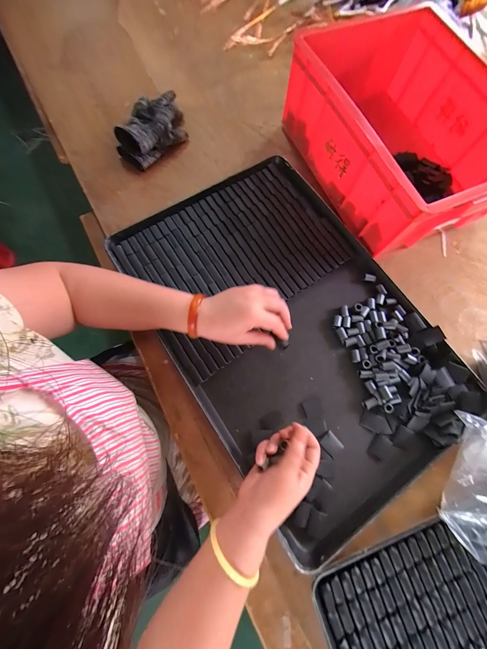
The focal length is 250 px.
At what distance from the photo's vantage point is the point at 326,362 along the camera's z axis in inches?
16.74

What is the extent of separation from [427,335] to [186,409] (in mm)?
419

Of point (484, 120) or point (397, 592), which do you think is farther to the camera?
point (484, 120)

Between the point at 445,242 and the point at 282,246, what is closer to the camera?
the point at 282,246

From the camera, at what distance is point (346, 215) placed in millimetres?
491

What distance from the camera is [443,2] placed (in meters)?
0.638

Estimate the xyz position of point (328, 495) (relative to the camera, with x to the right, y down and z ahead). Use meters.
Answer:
(0.124, 0.252, 0.370)

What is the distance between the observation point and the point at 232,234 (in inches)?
18.31

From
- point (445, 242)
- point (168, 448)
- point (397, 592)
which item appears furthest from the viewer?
point (445, 242)

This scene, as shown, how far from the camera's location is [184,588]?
28.7 cm

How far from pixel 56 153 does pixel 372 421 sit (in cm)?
80.4

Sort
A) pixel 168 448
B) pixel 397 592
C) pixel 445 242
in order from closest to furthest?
pixel 397 592 < pixel 168 448 < pixel 445 242

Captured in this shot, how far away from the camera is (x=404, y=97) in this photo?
575 mm

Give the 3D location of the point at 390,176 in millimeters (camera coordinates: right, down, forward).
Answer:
(217, -219, 371)

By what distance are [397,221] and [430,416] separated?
0.305m

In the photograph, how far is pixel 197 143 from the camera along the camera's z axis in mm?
536

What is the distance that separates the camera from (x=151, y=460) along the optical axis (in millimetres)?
356

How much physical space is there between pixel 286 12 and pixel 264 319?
85.1 cm

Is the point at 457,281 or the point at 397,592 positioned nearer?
the point at 397,592

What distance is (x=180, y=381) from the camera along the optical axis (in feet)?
1.367

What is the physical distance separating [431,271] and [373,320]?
17.7cm

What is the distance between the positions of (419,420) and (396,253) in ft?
0.984

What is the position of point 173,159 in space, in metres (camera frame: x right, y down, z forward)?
(-0.147, -0.345, 0.524)
